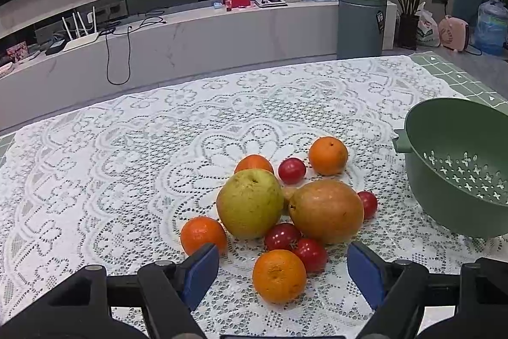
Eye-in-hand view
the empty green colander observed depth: 15.2 inches
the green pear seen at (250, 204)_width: 2.6 inches
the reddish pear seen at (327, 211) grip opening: 2.7 inches
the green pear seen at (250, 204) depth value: 11.0 inches
